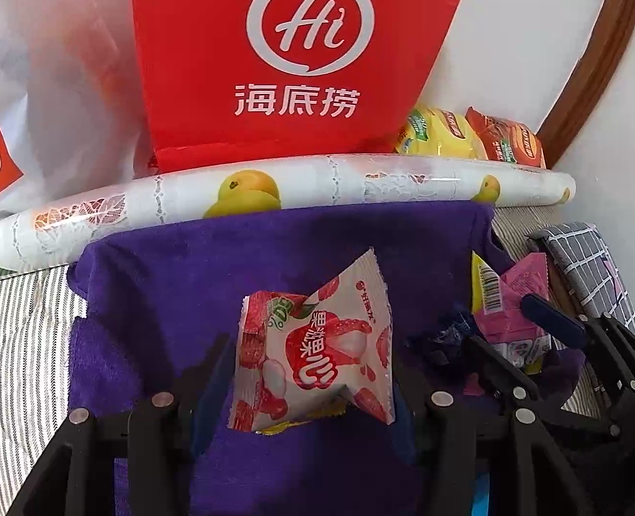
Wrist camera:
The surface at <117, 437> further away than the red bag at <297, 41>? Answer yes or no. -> no
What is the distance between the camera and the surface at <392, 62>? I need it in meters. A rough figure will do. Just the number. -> 0.19
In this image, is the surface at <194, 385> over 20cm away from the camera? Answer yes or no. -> no
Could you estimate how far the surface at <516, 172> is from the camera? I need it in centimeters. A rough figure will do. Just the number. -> 29
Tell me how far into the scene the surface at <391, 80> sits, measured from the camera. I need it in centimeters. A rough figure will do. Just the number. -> 20
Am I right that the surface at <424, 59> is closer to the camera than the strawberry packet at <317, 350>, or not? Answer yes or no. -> no
